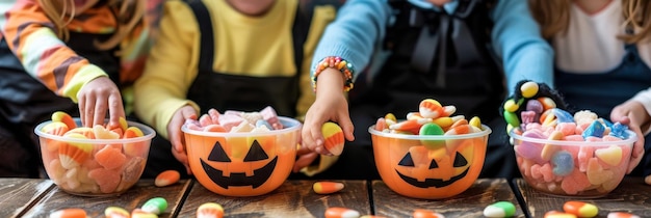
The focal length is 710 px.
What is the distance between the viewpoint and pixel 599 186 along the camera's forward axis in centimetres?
116

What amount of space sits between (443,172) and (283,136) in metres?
0.27

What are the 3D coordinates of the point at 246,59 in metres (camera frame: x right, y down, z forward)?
(-0.18, -0.12, 1.66)

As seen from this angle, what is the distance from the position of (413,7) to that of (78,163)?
0.83 metres

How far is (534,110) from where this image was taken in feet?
4.13

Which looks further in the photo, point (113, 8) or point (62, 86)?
point (113, 8)

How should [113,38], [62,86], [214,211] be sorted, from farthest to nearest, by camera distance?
1. [113,38]
2. [62,86]
3. [214,211]

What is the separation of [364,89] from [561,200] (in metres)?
0.71

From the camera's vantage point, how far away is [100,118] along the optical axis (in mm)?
1216

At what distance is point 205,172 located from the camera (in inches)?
46.2

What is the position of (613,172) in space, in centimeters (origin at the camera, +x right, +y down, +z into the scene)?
(46, 10, 115)

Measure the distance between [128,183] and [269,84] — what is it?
20.8 inches

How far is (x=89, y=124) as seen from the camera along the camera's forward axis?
123cm

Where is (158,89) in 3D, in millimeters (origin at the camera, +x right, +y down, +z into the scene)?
(-363, -42, 1543)

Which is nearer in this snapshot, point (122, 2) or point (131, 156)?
point (131, 156)

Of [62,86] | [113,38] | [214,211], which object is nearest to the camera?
[214,211]

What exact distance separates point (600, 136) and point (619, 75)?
51 cm

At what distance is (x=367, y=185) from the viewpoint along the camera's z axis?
1271 mm

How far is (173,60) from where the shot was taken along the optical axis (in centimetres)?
162

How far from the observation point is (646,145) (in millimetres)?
1431

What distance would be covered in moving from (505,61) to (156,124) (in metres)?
0.76

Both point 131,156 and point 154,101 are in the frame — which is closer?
point 131,156

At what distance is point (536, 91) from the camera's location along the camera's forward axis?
126cm
